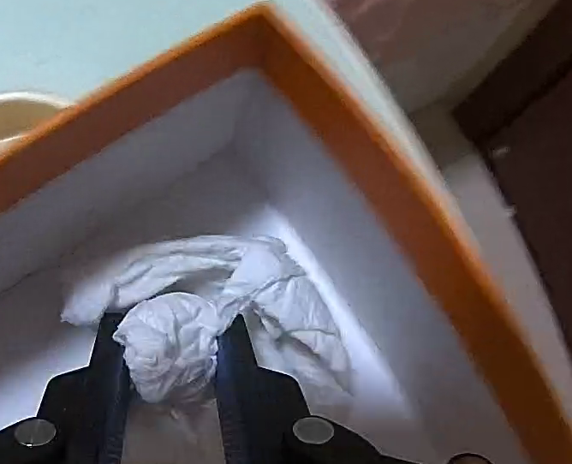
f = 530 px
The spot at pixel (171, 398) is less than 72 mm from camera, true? no
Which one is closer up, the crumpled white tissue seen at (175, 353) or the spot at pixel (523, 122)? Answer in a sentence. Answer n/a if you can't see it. Between the spot at pixel (523, 122) and the crumpled white tissue seen at (175, 353), the nearer to the camera turns out to be the crumpled white tissue seen at (175, 353).
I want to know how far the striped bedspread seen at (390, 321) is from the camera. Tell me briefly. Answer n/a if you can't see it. n/a
